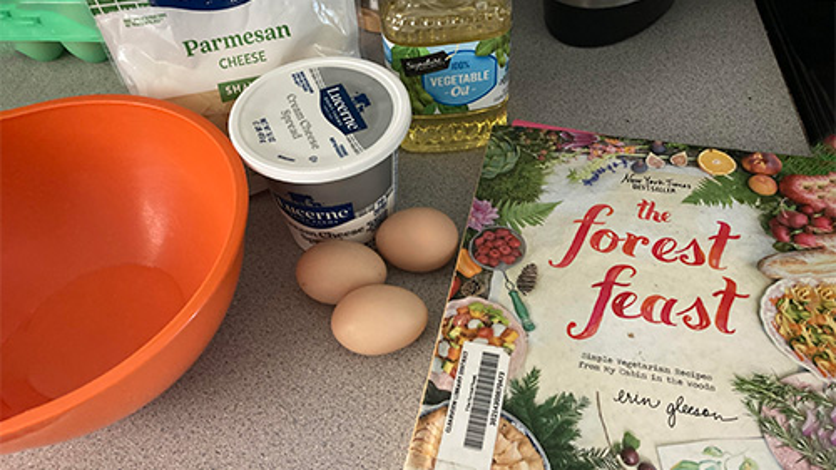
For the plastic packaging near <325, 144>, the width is 11.9 centimeters.
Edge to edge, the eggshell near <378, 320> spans 4.2 centimeters.
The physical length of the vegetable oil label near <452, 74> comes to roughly 8.0 centimeters.
